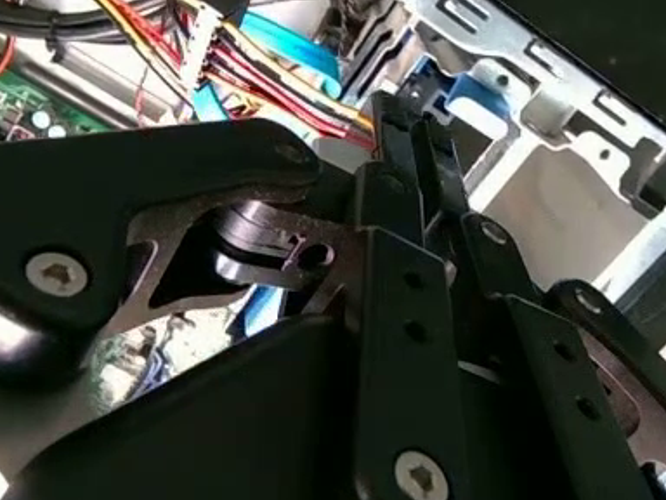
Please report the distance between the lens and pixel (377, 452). 2.6 in
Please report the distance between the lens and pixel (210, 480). 2.6 in
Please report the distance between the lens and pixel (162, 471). 2.5 in
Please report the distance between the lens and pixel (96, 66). 12.8 in
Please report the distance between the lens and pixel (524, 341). 3.7 in
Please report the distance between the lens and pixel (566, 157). 11.1 in
